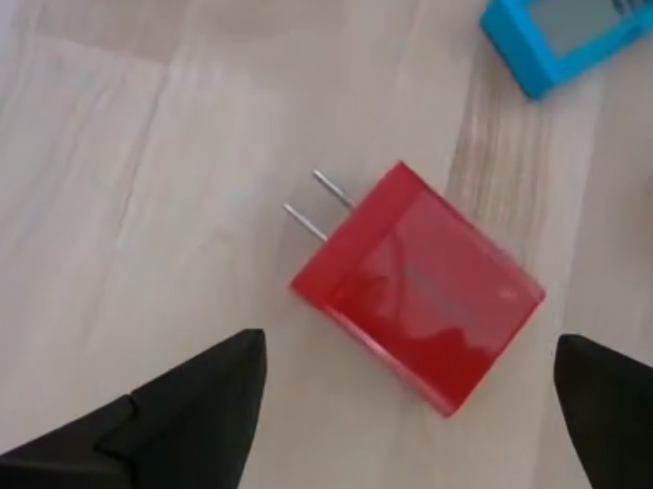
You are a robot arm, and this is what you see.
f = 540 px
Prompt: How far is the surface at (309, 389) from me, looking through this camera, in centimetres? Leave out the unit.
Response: 16.0

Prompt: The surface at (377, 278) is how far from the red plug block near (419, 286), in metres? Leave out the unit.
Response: 0.011

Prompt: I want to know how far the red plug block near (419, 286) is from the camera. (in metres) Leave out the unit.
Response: 0.140

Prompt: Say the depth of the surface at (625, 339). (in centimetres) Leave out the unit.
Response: 17.1

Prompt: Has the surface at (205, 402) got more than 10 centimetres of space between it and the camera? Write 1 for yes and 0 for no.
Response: 0

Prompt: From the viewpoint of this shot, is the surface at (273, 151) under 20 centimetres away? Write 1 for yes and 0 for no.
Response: 1

